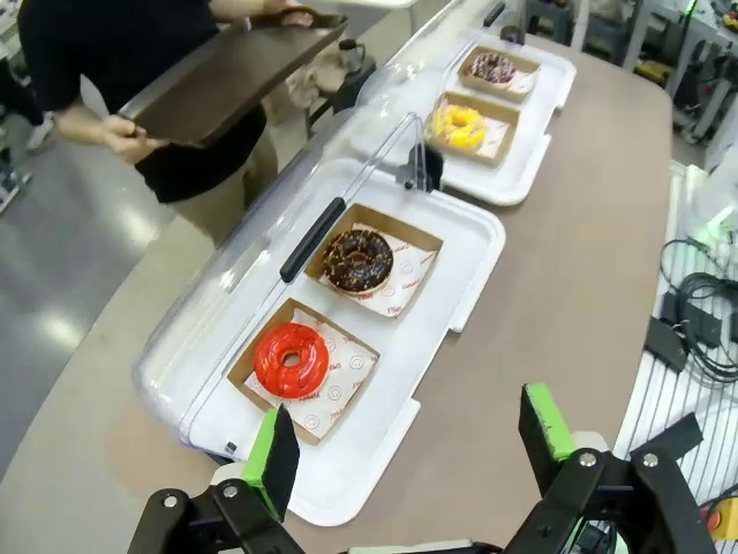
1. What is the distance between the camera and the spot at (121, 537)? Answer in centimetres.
It's about 113.7 centimetres away.
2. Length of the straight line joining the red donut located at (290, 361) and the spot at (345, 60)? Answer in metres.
Approximately 1.422 metres.
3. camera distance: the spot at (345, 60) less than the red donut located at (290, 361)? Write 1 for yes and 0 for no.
0
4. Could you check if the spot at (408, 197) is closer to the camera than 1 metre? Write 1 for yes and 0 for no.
1
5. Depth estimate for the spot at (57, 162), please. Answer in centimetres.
Estimated at 213.5 centimetres.
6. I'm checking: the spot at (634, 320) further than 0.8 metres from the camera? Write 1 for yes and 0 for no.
0
